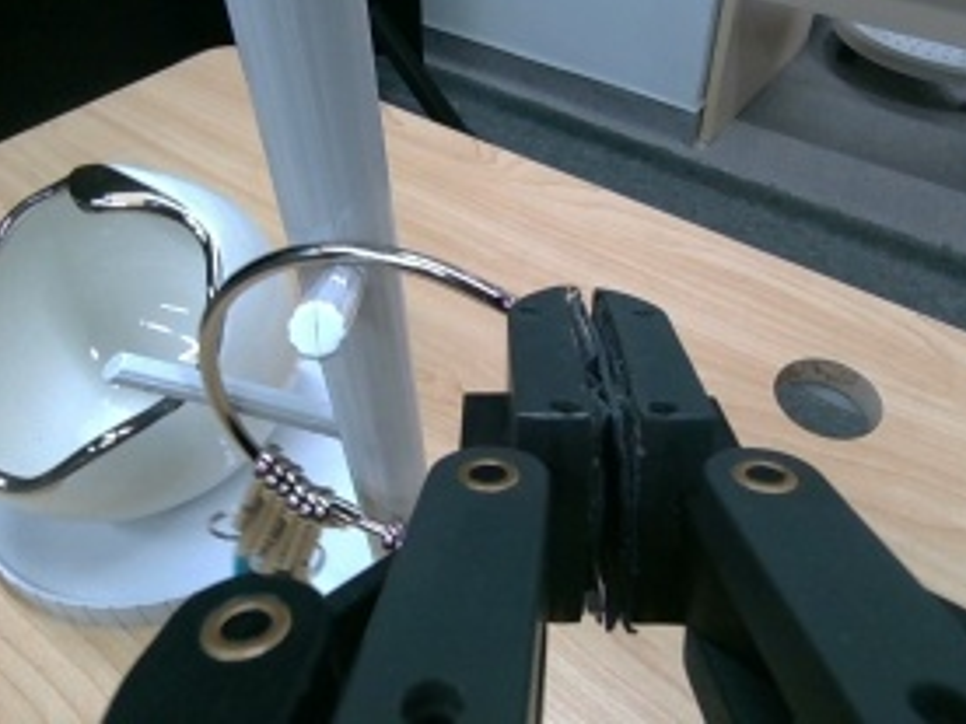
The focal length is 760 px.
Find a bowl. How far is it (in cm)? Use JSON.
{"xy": [89, 281], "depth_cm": 32.4}
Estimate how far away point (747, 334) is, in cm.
39.2
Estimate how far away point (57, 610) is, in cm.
28.1
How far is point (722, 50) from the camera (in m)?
1.496
